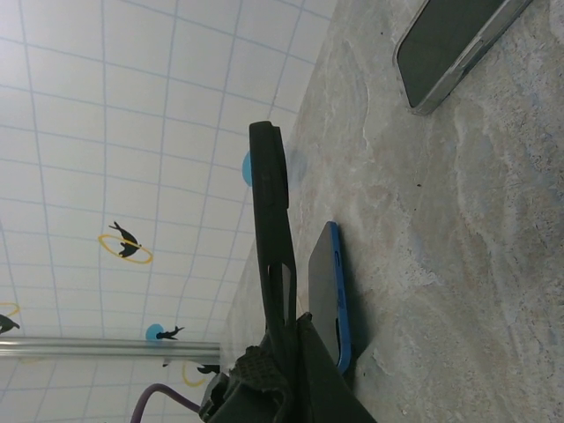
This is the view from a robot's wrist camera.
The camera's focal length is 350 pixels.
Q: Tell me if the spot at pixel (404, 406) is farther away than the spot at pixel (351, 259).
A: no
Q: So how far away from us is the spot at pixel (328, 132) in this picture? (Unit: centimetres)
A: about 40.1 centimetres
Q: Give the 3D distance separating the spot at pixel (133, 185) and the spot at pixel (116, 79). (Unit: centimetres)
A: about 17.9 centimetres
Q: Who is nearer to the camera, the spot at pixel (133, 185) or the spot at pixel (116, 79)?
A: the spot at pixel (116, 79)
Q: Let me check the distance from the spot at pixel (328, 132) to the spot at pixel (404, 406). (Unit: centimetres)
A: about 28.5 centimetres
